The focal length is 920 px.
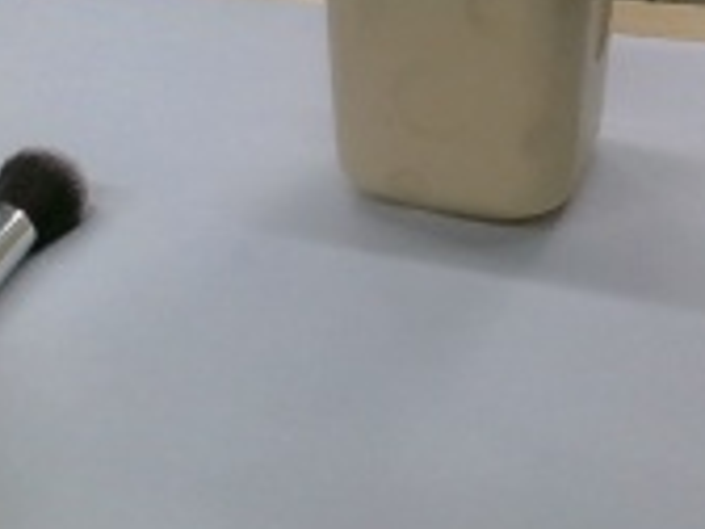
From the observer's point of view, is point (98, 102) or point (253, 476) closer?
point (253, 476)

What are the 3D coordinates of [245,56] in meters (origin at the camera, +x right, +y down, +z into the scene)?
(-0.053, -0.102, 0.440)

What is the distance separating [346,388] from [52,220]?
12.8 cm

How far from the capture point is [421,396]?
248 mm

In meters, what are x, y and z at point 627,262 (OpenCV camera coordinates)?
(0.083, -0.001, 0.292)

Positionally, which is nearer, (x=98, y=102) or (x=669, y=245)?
(x=669, y=245)

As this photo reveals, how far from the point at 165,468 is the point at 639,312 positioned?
5.51 inches

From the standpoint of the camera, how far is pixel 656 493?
220mm

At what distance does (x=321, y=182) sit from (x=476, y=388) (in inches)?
4.66

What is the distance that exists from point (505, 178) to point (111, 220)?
0.14m

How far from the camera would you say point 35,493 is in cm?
22.6

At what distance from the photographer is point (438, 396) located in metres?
0.25

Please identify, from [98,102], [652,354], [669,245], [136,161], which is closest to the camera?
[652,354]

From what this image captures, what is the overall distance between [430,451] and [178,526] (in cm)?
6.4

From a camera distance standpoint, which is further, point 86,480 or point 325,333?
point 325,333

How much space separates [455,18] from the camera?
269 mm

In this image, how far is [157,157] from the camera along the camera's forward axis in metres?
0.36

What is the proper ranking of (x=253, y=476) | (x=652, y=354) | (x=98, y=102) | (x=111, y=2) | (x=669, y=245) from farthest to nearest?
(x=111, y=2), (x=98, y=102), (x=669, y=245), (x=652, y=354), (x=253, y=476)

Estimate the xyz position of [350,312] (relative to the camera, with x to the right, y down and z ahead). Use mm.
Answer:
(-1, 14, 278)

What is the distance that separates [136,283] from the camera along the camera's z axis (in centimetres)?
29.5

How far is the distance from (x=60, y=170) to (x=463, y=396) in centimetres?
16.2

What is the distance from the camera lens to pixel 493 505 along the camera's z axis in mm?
219

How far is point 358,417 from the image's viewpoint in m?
0.24
